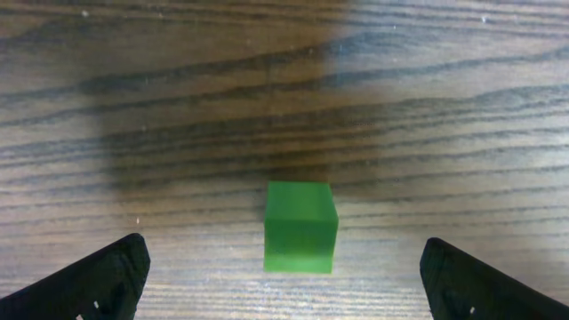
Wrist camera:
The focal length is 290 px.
(1) The wooden table near 444,107 — depth? Answer in inches.
Solution: ~4.3 inches
(2) From the camera, how far is the small green cube near 301,226? Answer in inches.
Solution: ~4.0 inches
(3) is pixel 133,154 closer than 2.4 inches to the camera
Return a boolean.
Solution: False
